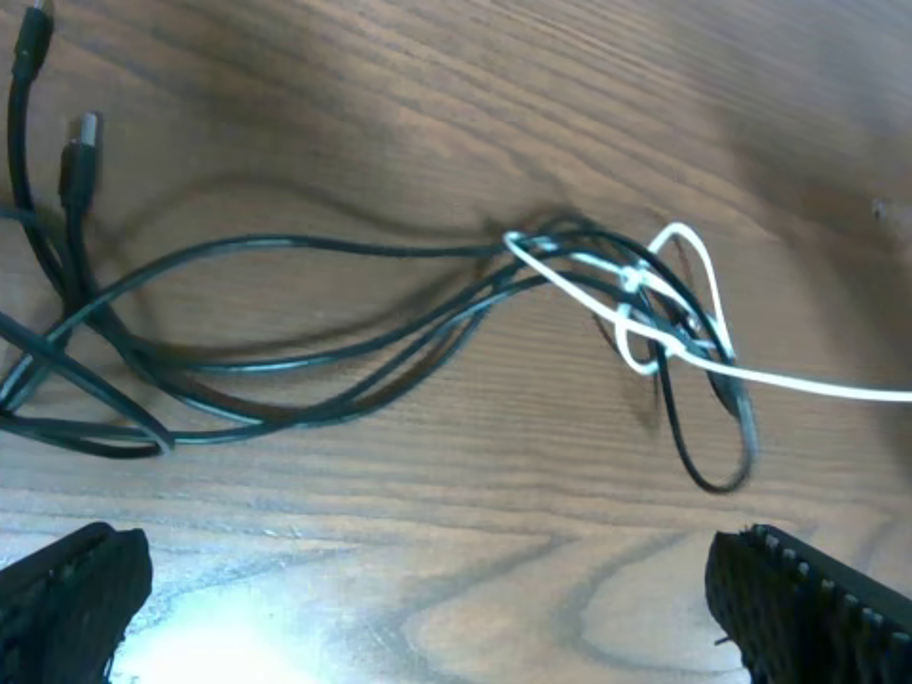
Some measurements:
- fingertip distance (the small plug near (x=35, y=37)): 0.245m
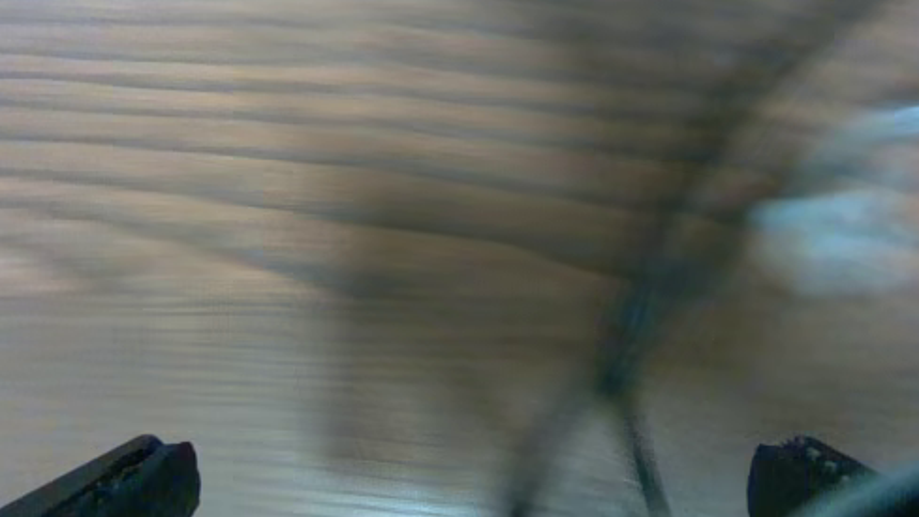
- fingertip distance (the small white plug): 0.118m
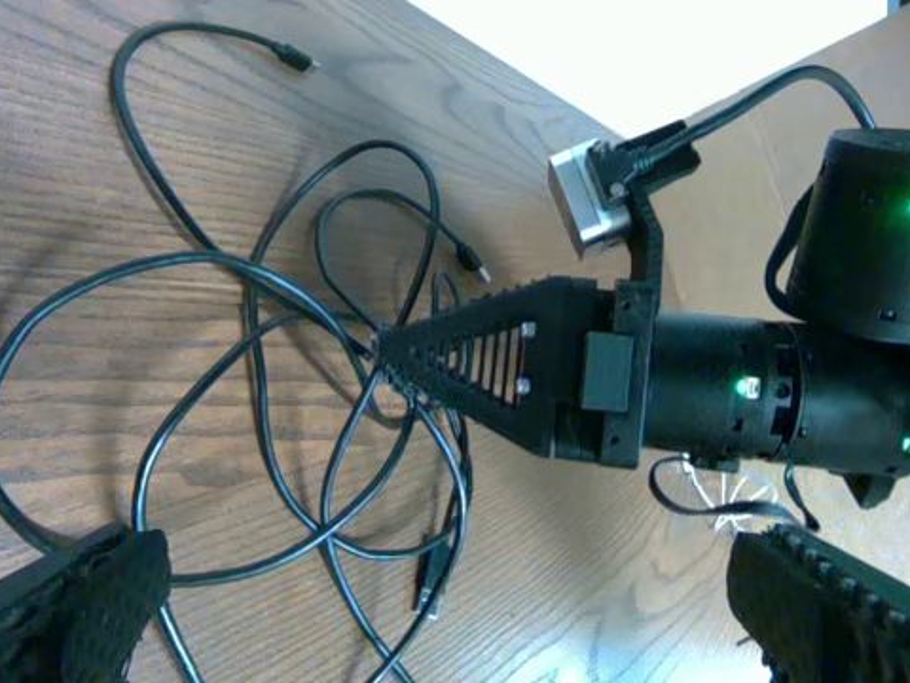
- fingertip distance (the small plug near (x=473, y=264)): 0.388m
